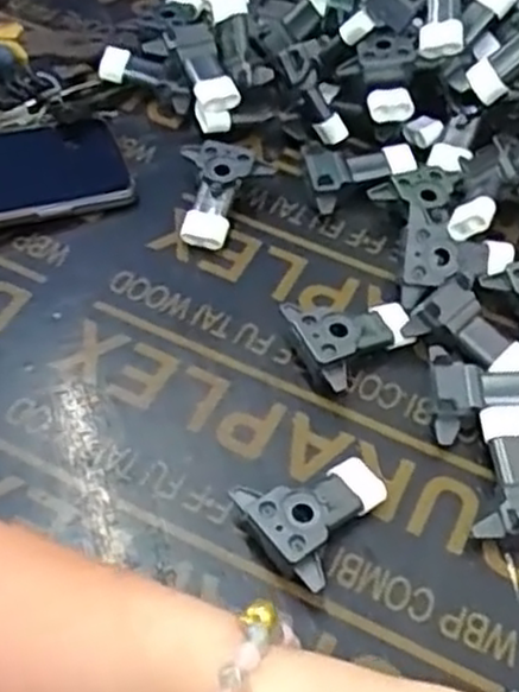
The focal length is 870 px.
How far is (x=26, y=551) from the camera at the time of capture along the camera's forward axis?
1.049 ft

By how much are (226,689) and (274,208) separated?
0.33 meters

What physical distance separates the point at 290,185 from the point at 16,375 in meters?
0.20

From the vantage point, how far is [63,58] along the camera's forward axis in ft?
1.90

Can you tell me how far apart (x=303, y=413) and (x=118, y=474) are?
99 millimetres

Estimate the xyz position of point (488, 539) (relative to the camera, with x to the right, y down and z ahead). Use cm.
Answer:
(10.5, 8.9, 40.1)

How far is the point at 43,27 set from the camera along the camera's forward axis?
60.8cm

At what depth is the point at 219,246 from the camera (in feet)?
1.64

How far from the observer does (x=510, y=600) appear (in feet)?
1.29

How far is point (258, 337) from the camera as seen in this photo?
469 millimetres

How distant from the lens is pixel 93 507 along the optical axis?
407 millimetres

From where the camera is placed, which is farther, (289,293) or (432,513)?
(289,293)

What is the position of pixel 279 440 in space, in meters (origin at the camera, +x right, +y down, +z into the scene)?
(0.010, 0.048, 0.435)

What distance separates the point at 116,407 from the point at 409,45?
281mm

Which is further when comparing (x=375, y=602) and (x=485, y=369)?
(x=485, y=369)

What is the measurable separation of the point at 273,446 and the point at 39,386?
12.4cm

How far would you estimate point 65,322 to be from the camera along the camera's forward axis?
1.538ft

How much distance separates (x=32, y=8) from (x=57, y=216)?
8.16 inches

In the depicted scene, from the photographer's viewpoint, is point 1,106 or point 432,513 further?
point 1,106

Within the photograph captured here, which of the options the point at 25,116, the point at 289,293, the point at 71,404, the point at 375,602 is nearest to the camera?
the point at 375,602

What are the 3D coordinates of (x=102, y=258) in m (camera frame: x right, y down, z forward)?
(-0.091, -0.051, 0.503)

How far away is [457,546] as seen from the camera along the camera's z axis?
1.329 feet

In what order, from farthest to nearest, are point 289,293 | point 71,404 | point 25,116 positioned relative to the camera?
point 25,116, point 289,293, point 71,404
